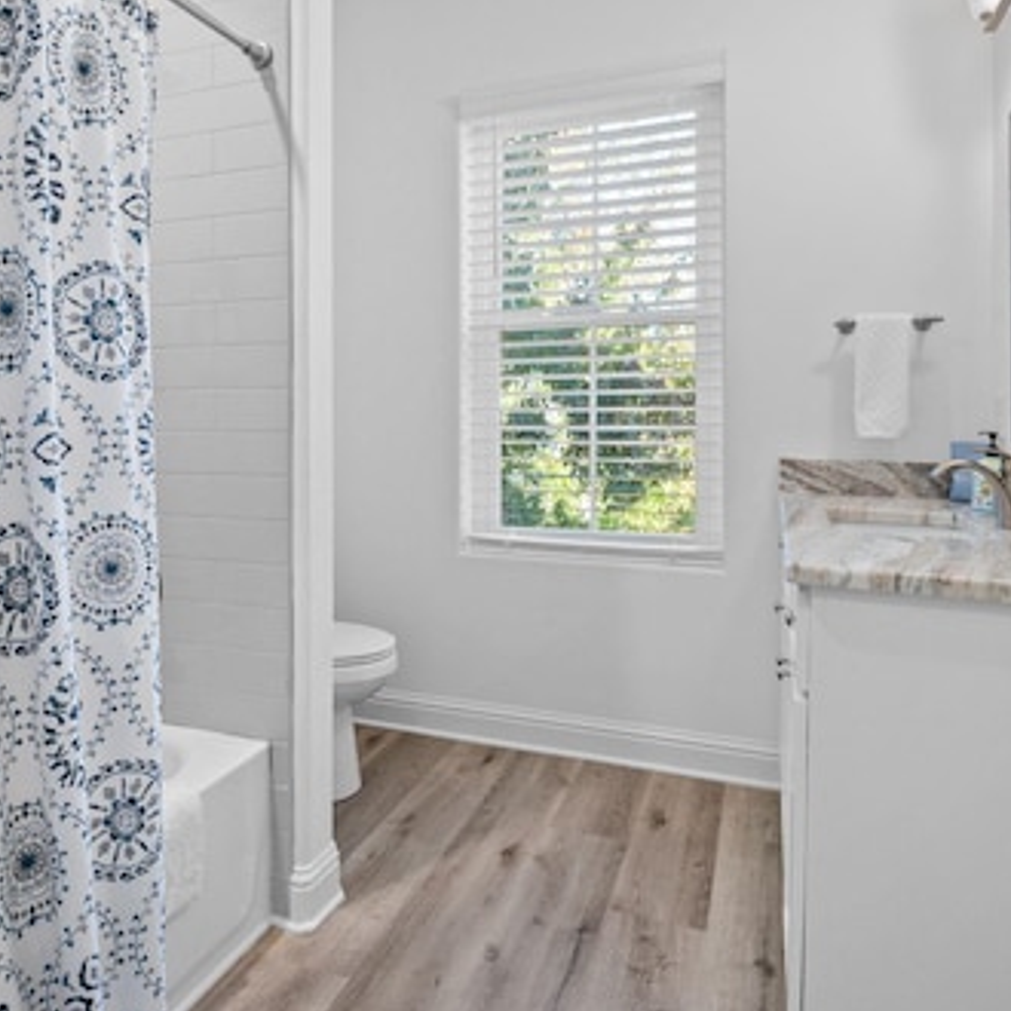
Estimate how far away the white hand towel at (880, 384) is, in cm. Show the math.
Edge pixels: (884, 314), (884, 440)
Real size: about 35.4 cm
Size in pixels = 440 - 314 = 126 px
Focal length: about 810 px
Distance = focal length * real size / size in pixels = 810 * 35.4 / 126 = 227.6 cm
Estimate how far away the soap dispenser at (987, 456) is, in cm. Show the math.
Edge pixels: (990, 431), (982, 511)
Real size: about 20.7 cm
Size in pixels = sqrt((990 - 982)^2 + (511 - 431)^2) = 80 px
Distance = focal length * real size / size in pixels = 810 * 20.7 / 80 = 209.6 cm
